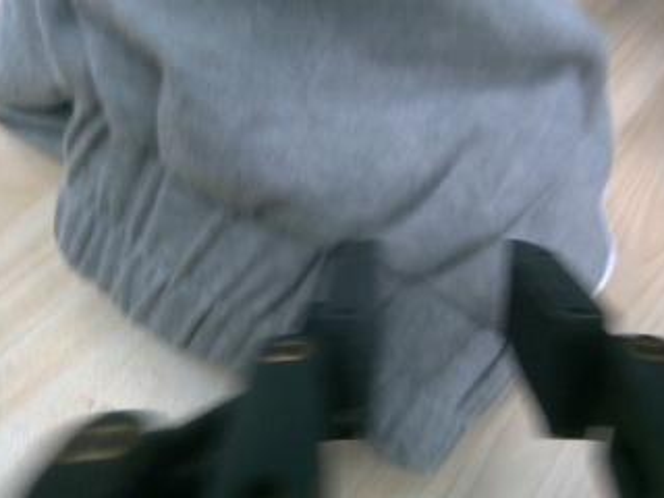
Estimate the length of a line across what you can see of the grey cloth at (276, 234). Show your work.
Real size ~ 18.1 cm
Edges: (57, 234), (606, 234)
Apparent size = 606 - 57 = 549 px
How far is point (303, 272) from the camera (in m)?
0.11
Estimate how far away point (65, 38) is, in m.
0.10
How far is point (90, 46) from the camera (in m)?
0.10
